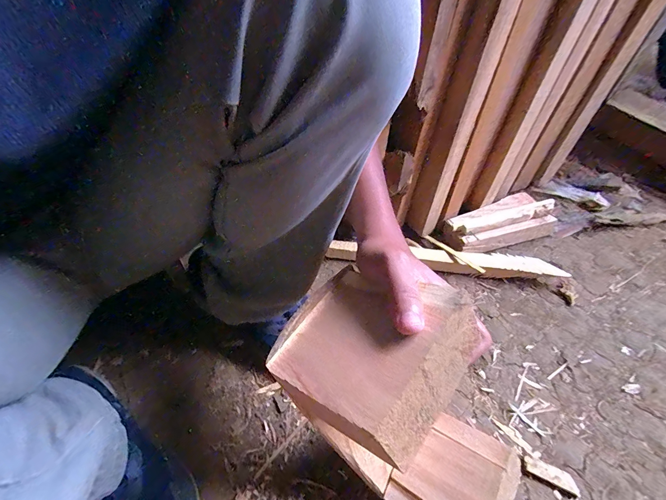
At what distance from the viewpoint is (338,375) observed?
214 mm

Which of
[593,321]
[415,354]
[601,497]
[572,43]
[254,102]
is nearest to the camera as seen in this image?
[254,102]

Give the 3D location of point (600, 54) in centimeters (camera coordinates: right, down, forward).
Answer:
(44.8, -32.7, 54.9)

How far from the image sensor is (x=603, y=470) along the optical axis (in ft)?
1.316

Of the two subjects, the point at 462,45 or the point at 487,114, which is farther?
the point at 487,114

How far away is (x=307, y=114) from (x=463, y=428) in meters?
0.364

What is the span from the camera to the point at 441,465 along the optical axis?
34.8 centimetres

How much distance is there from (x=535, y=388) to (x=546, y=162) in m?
0.507

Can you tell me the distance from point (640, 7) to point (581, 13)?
138 mm

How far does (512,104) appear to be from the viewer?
0.521 m

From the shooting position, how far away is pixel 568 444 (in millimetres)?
421

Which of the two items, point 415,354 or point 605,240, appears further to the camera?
point 605,240

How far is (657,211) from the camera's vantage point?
0.666m

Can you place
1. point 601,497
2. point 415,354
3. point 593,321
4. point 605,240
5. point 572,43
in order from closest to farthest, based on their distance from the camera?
point 415,354 < point 601,497 < point 572,43 < point 593,321 < point 605,240

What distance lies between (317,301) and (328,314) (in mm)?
19

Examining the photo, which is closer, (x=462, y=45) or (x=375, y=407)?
(x=375, y=407)

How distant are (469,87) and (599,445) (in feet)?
1.635

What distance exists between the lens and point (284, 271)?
36.8 cm

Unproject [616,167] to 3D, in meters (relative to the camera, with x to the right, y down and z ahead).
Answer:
(0.671, -0.196, 0.776)

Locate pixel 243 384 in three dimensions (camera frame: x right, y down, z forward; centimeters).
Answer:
(-13.2, 19.9, 48.5)

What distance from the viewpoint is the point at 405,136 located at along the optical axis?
496 mm

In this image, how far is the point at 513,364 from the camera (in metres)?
0.490

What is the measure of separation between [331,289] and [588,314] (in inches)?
19.42
